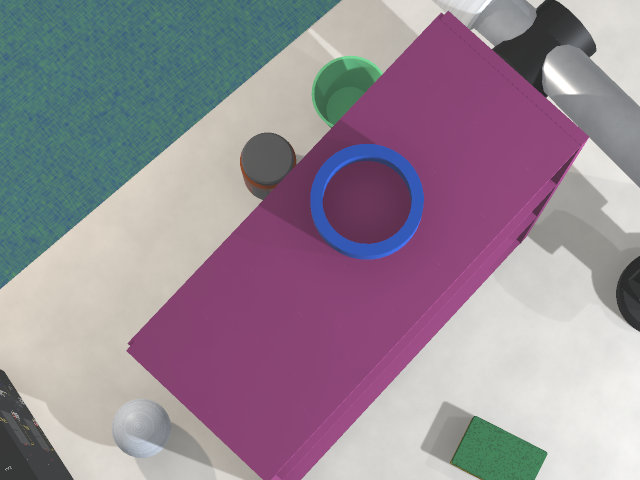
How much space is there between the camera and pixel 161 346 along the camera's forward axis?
1660 mm

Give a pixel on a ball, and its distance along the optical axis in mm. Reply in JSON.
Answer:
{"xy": [141, 428], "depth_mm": 2167}

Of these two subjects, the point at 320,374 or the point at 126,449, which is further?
the point at 126,449

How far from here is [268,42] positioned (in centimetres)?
297.5

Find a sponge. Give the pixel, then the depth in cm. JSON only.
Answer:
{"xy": [496, 453], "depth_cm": 219.4}

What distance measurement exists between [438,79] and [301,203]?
161mm

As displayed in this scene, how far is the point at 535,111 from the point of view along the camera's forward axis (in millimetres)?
1686

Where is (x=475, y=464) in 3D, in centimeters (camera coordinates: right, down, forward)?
(17.5, 25.2, 219.2)

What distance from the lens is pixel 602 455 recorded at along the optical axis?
222.4 centimetres

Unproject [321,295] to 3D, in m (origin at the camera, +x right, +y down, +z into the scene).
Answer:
(0.001, 0.047, 1.665)

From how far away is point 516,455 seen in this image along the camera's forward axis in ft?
7.196

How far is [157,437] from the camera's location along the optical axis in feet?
7.135

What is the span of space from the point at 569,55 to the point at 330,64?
0.365 m

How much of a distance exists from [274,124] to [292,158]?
0.125m

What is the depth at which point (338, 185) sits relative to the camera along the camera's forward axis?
1679 millimetres

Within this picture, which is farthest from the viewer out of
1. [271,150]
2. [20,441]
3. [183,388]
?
[271,150]

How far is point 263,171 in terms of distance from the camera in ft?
7.112

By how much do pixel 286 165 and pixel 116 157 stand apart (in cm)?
82.9

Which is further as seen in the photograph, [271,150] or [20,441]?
[271,150]
